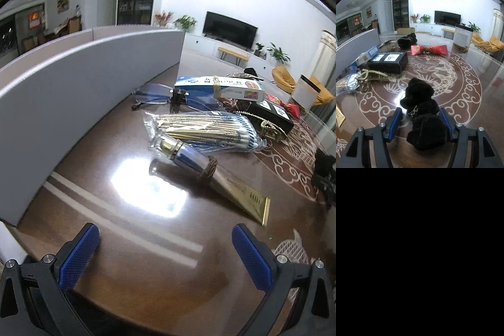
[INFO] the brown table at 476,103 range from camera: 0.135 meters.
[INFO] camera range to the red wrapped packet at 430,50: 0.250 meters.
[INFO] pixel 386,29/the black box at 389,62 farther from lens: Pixel 386,29.
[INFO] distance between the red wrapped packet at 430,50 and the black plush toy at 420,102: 0.206 meters.
